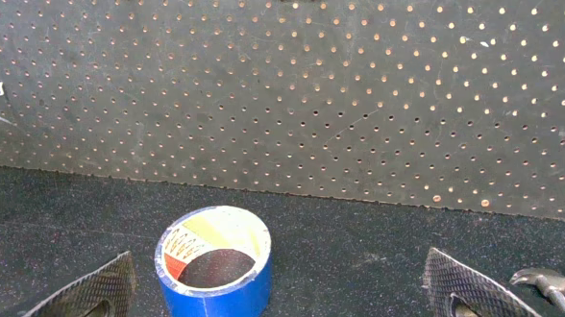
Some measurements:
the spot at pixel (354, 238) distance from viewpoint: 31.7 centimeters
the pegboard near (359, 97) distance from viewpoint: 31.9 centimeters
the blue tape roll near (214, 265) distance from viewpoint: 28.5 centimeters
the spot at pixel (519, 139) distance from viewpoint: 31.6 centimeters
the spot at pixel (0, 170) distance from viewpoint: 41.8 centimeters
the spot at pixel (310, 21) distance from viewpoint: 29.6 centimeters
the spot at pixel (493, 213) z distance from camera: 35.2 centimeters
nearer item, the spot at pixel (46, 234) vs the spot at pixel (72, 196): the spot at pixel (46, 234)
